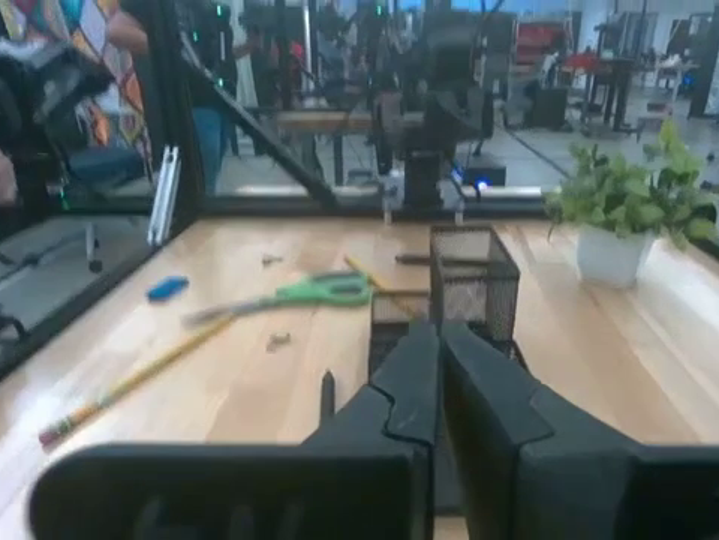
Whether the yellow pencil at [62, 428] is to the gripper's right.

No

how far ahead of the gripper tips is the yellow pencil at [62, 428] along its axis

Around 6.7 in

